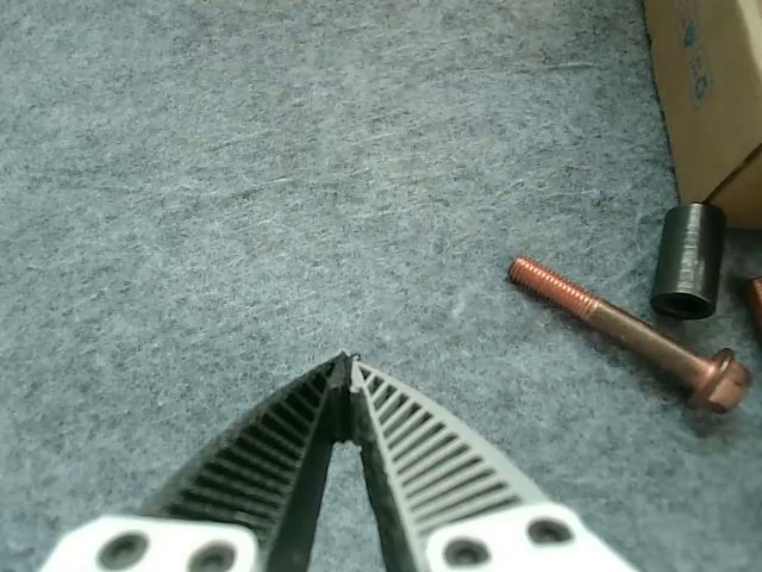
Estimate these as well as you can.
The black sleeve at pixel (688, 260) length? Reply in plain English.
around 1.5 in
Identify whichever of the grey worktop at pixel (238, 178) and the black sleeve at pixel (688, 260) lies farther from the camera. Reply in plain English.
The grey worktop is further away.
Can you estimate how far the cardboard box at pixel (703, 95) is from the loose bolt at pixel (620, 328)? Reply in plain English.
About 3.3 in.
